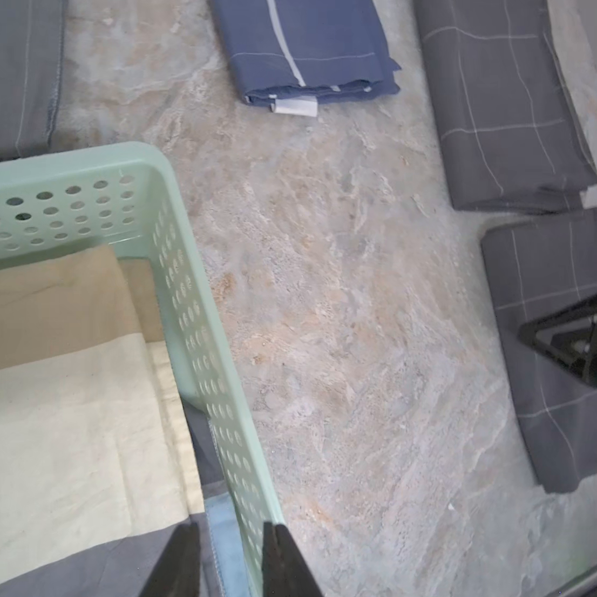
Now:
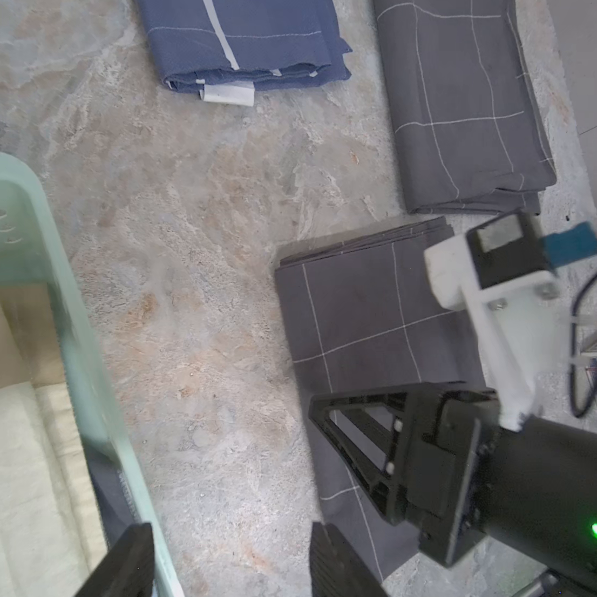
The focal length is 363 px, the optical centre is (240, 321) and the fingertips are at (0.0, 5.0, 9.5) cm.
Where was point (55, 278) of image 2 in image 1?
[177, 245]
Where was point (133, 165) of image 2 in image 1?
[216, 166]
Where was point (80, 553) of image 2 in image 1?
[180, 481]
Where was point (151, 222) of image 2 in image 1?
[230, 213]
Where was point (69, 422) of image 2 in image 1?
[168, 373]
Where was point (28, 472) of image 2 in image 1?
[142, 406]
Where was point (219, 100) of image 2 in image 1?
[288, 111]
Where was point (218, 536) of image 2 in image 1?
[287, 490]
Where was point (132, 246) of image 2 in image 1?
[215, 232]
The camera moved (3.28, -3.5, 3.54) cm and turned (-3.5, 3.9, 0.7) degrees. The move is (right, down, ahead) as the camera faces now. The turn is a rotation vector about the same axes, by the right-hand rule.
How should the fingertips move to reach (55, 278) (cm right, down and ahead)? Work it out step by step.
In image 1: (177, 245)
Lens distortion: small
With the camera's turn undone = (177, 245) rotated by (3.5, -3.9, -0.7) degrees = (149, 221)
Parallax in x = 149 - 55 = 94 px
Pixels from centre = 149 - 240 = -91 px
Depth = (focal length * move right - pixels from centre * move ahead) / parallax = (363 * 3.28 - (-91) * 3.54) / 94 = (1190.64 - (-322.14)) / 94 = 1512.78 / 94 = 16.1 cm
Right of the camera = (x - centre x) * depth / focal length = (55 - 240) * 16.1 / 363 = -8.2 cm
Down from the camera = (y - centre y) * depth / focal length = (278 - 321) * 16.1 / 363 = -1.9 cm
From the fingertips = (right, down, depth) - fingertips = (-8.2, -1.9, 16.1) - (0.0, 5.0, 9.5) = (-8.2, -6.9, 6.6) cm
Between the fingers? no
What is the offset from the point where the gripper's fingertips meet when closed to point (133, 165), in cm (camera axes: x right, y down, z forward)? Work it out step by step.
In image 1: (216, 166)
Lens distortion: small
With the camera's turn undone = (216, 166) rotated by (3.5, -3.9, -0.7) degrees = (188, 138)
Parallax in x = 188 - 133 = 55 px
Pixels from centre = 188 - 240 = -52 px
Depth = (focal length * move right - pixels from centre * move ahead) / parallax = (363 * 3.28 - (-52) * 3.54) / 55 = (1190.64 - (-184.08)) / 55 = 1374.72 / 55 = 25.0 cm
Right of the camera ≈ -7.3 cm
Down from the camera ≈ -10.1 cm
From the fingertips = (right, down, depth) - fingertips = (-7.3, -10.1, 25.0) - (0.0, 5.0, 9.5) = (-7.3, -15.1, 15.5) cm
Between the fingers? no
